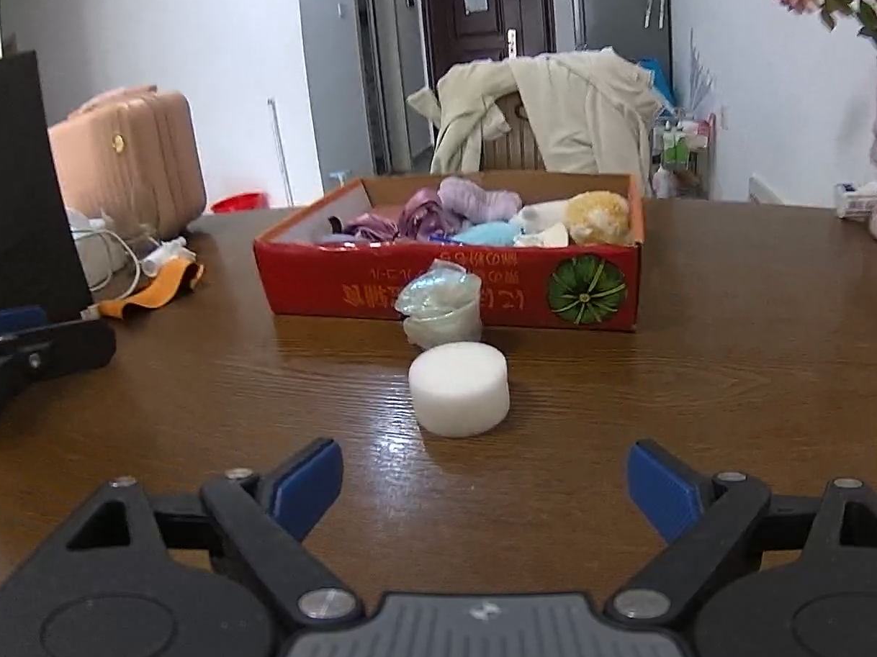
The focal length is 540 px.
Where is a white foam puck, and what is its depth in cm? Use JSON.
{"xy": [459, 384], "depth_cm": 30.1}
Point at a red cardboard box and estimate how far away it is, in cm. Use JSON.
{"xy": [531, 286], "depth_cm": 38.9}
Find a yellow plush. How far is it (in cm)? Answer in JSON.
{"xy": [595, 215], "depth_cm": 46.0}
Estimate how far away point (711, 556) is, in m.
0.066
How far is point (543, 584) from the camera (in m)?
0.213
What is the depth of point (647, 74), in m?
1.081
